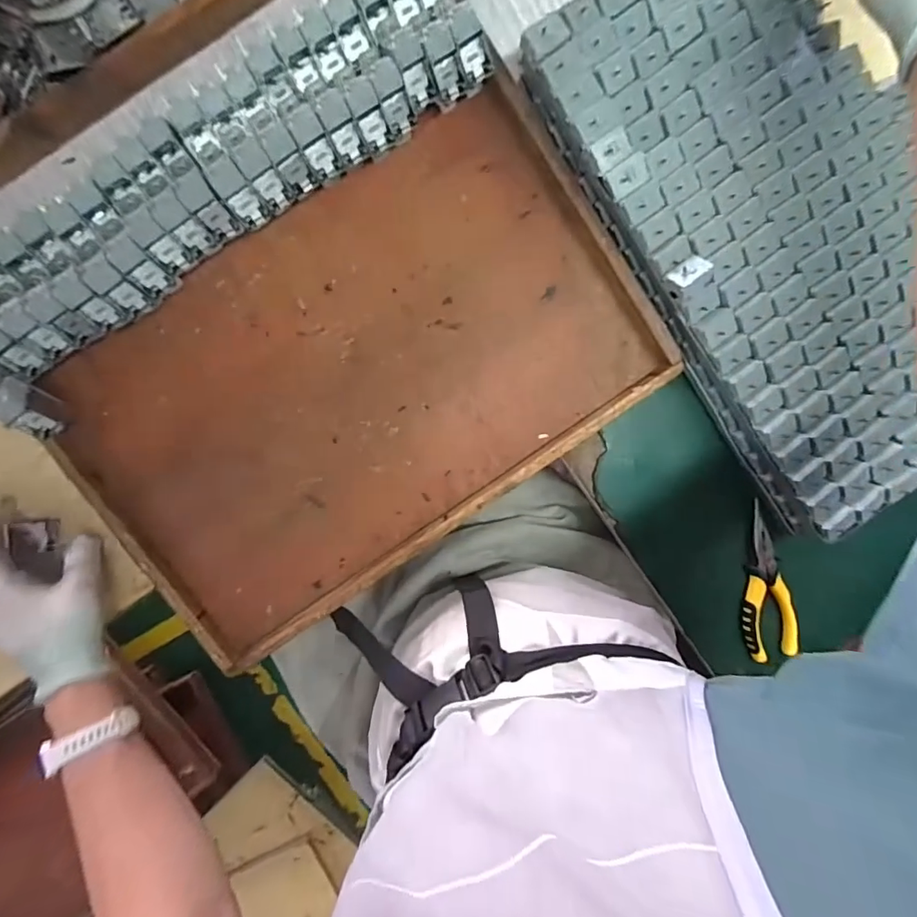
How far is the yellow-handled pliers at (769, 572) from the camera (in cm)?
47.8
